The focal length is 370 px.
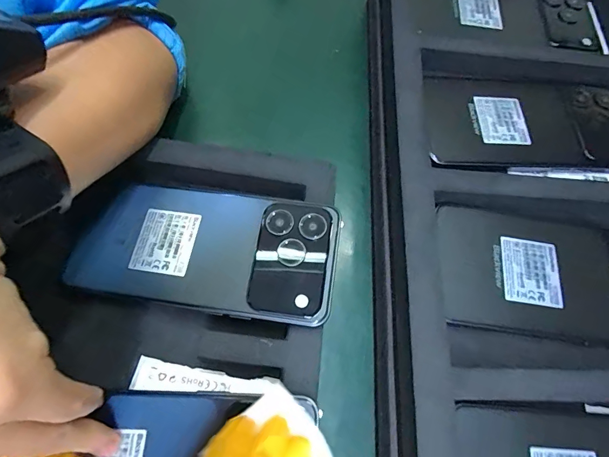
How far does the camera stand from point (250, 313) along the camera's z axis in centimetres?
21.0

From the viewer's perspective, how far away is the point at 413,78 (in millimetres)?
259

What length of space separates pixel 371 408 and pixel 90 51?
10.37 inches

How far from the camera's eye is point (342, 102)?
52.5 cm

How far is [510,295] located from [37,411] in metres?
0.234

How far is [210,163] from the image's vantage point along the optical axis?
251mm

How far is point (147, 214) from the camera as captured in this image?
0.772ft

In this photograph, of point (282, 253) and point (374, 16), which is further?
point (374, 16)

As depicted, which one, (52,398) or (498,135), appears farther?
(498,135)

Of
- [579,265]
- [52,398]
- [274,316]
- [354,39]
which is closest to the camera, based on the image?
[52,398]

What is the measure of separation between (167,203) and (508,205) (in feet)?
0.715

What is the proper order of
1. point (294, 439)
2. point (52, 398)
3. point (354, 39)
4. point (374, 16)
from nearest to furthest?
point (52, 398) → point (294, 439) → point (374, 16) → point (354, 39)

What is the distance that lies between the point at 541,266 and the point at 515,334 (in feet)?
0.156

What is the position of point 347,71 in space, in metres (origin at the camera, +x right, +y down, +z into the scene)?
(0.056, -0.209, 0.491)

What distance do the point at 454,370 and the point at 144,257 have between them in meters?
0.184

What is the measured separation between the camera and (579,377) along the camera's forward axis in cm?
19.0

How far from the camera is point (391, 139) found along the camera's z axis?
256 mm

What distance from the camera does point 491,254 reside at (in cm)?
22.6

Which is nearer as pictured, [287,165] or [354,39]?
[287,165]

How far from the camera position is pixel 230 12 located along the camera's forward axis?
474 mm

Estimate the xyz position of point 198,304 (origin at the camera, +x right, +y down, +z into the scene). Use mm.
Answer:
(-61, 44, 212)

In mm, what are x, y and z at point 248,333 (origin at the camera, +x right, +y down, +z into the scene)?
(-32, 59, 210)

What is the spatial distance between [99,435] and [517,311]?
23.1 cm
